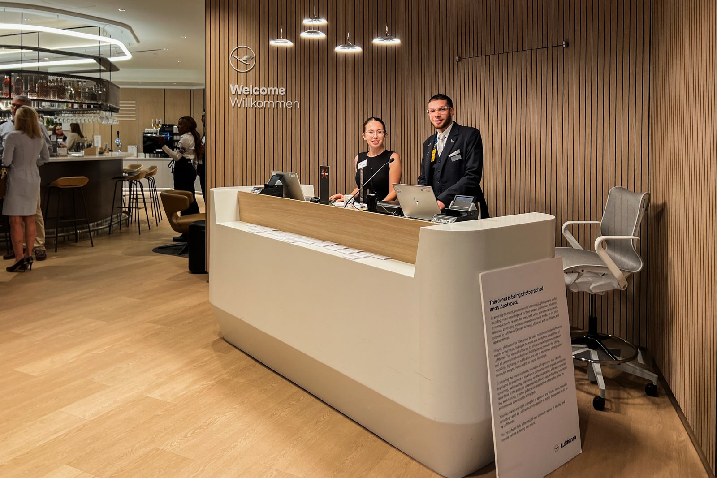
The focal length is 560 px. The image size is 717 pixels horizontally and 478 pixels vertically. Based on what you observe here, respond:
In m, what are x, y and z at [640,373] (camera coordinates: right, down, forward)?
(1.96, 0.93, 3.87)

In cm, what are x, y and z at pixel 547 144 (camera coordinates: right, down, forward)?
(168, -84, 494)

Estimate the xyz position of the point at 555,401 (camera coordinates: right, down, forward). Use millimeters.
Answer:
(976, 806, 2766)

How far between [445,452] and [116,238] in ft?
26.8

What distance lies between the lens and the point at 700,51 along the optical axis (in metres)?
3.04

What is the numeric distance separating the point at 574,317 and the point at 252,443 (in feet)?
10.4

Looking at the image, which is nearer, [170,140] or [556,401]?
[556,401]

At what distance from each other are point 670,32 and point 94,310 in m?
5.32

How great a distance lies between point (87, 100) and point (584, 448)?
12.3 metres

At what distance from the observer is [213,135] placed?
653 centimetres

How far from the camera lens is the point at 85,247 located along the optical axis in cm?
851

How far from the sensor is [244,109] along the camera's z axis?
21.2 ft

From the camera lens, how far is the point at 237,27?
21.0 feet

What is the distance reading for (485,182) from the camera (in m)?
5.45

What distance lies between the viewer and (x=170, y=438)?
9.94 ft

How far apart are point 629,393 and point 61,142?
441 inches

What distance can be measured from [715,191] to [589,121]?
201 centimetres

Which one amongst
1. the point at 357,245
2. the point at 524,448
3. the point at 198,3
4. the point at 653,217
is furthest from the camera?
the point at 198,3

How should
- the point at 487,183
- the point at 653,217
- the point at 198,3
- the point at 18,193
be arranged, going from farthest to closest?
the point at 198,3, the point at 18,193, the point at 487,183, the point at 653,217

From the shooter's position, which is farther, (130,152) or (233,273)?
(130,152)

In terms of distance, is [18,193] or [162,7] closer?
[18,193]

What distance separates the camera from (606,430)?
317cm

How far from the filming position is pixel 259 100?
21.2 ft
